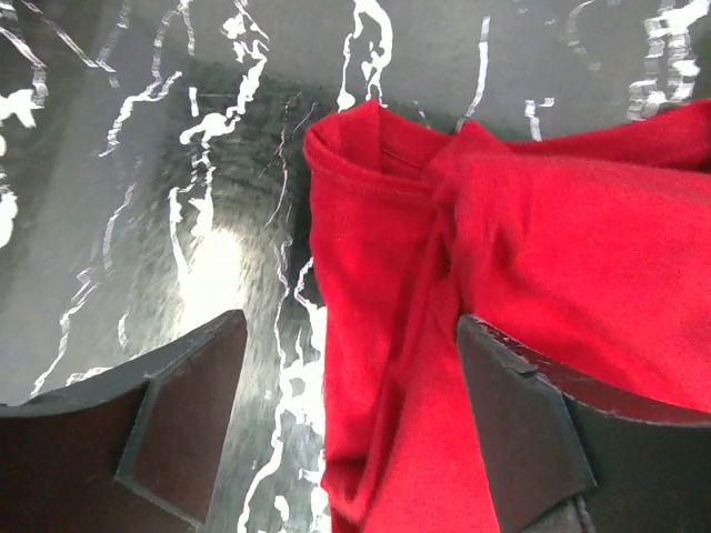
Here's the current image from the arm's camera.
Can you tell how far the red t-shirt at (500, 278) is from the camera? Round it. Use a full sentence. Seen from the camera, the red t-shirt at (500, 278) lies at a depth of 15 centimeters.
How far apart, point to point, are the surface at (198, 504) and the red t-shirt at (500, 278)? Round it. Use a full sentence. Going straight from the surface at (198, 504) to the red t-shirt at (500, 278) covers 11 centimeters.
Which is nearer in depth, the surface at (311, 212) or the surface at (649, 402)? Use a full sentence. From the camera's viewpoint, the closer of the surface at (311, 212) and the surface at (649, 402) is the surface at (649, 402).
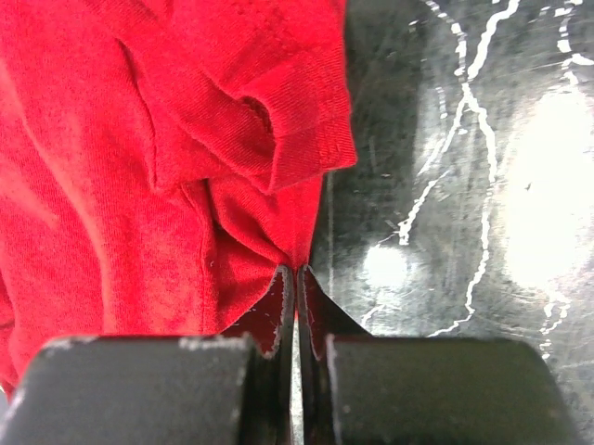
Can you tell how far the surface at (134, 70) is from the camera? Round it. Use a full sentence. Seen from the camera, the surface at (134, 70) lies at a depth of 12 centimeters.
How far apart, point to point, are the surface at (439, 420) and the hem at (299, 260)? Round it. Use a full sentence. Going straight from the surface at (439, 420) to the hem at (299, 260) covers 11 centimeters.
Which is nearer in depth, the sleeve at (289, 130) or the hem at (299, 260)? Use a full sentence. From the camera's viewpoint, the closer of the sleeve at (289, 130) and the hem at (299, 260) is the sleeve.
